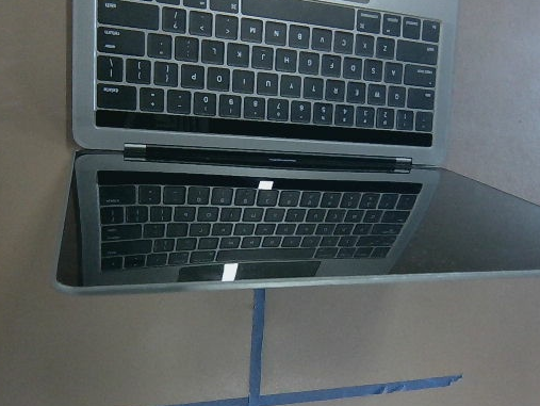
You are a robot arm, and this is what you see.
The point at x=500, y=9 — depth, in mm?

455 mm

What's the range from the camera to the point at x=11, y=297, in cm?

34 cm

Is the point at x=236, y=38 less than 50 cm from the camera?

Yes

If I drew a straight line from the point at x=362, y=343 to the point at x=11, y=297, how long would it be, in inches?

11 in

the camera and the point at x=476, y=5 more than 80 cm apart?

No

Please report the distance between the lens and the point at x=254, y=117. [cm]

38 cm

